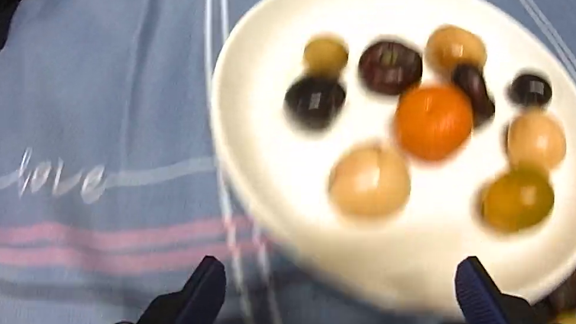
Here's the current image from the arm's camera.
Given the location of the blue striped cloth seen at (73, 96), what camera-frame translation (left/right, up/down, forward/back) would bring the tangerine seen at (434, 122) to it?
24.0 centimeters left / 2.6 centimeters up / 1.7 centimeters forward
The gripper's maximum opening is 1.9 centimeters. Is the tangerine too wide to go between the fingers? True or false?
true
